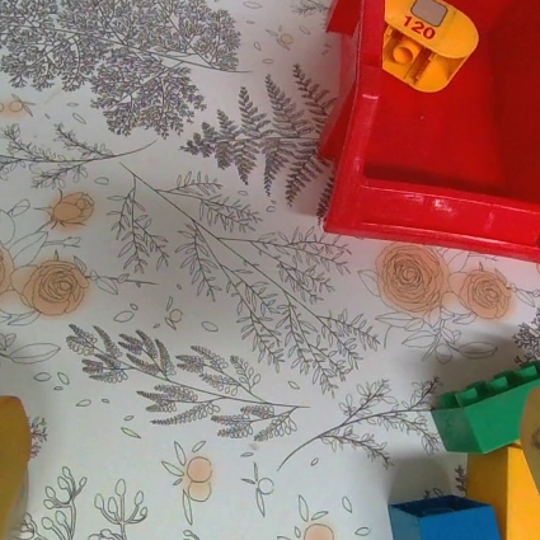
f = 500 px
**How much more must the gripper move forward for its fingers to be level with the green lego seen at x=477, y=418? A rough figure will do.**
Approx. 3 inches.

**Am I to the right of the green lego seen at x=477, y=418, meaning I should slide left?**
no

